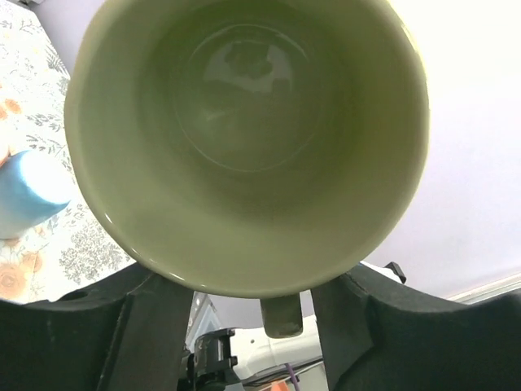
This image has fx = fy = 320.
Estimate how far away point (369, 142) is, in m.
0.10
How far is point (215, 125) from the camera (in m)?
0.14
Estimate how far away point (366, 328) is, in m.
0.07
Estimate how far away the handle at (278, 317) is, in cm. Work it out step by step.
Physical size ~ 1.4 cm
Edges: (263, 320), (301, 314)
Size in the image = sqrt((301 - 263)**2 + (320 - 314)**2) = 38 px
Depth = focal length * physical size / size in the image = 320 * 1.4 / 38 = 11.8 cm
